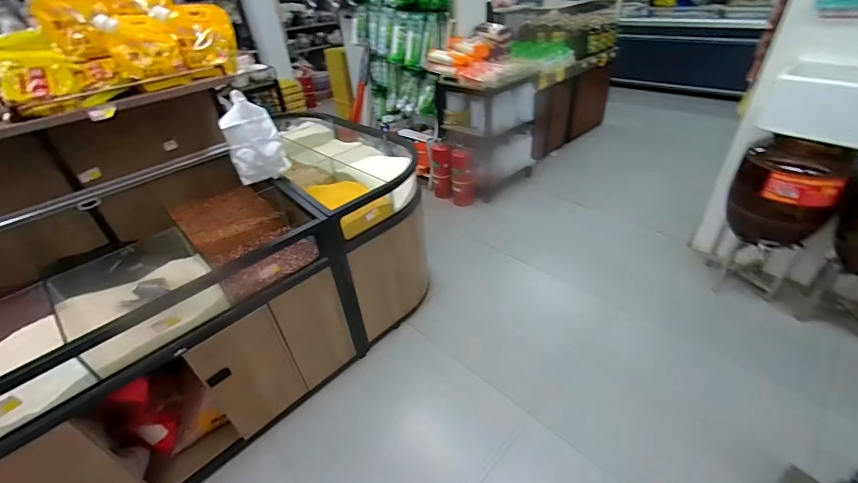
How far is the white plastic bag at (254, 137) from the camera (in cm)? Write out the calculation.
Opposite edges: (234, 90), (267, 179)
Actual span: about 36.2 cm
Span in the image = sqrt((267 - 234)^2 + (179 - 90)^2) = 95 px
Focal length: about 380 px
Depth = focal length * actual span / span in the image = 380 * 36.2 / 95 = 144.8 cm
